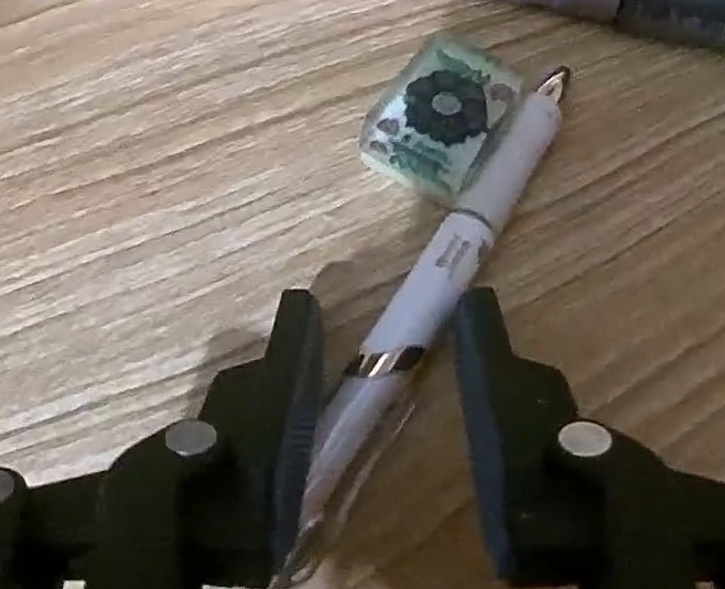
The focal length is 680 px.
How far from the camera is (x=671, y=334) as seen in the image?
13.9 cm

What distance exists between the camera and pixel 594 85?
0.17m

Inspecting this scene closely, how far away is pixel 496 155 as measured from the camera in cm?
14.2

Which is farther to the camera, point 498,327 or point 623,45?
point 623,45

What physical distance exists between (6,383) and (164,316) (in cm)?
3.8

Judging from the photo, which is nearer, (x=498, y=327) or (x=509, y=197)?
(x=498, y=327)

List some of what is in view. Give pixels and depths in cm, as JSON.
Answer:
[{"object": "white pen", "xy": [450, 249], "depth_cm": 13.3}]

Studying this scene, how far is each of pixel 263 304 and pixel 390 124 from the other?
4.7cm

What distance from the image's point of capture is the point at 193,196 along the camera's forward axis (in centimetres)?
14.6

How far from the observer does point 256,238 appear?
0.471ft

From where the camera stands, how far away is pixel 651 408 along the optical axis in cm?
13.2

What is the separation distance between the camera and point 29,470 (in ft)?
0.40

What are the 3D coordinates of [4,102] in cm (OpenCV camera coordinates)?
(-9.4, -4.5, 15.3)

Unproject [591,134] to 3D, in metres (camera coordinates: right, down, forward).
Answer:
(0.057, -0.038, 0.158)

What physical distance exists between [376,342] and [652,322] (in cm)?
6.2

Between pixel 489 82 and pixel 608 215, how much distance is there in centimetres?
4.2

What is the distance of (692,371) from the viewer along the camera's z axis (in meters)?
0.14

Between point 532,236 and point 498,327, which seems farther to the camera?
point 532,236
